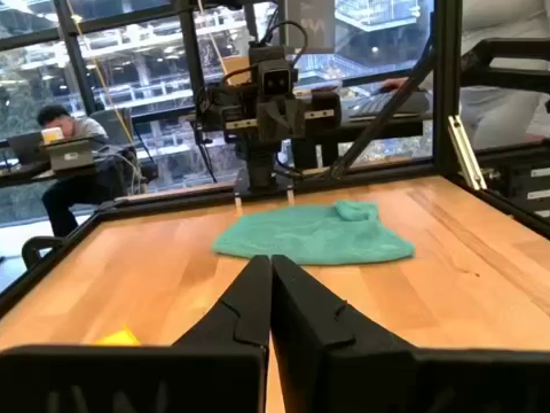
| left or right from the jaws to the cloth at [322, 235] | right |
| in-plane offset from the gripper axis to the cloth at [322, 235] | right: 113 mm / down: 161 mm |
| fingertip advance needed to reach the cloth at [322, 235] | 391 mm |
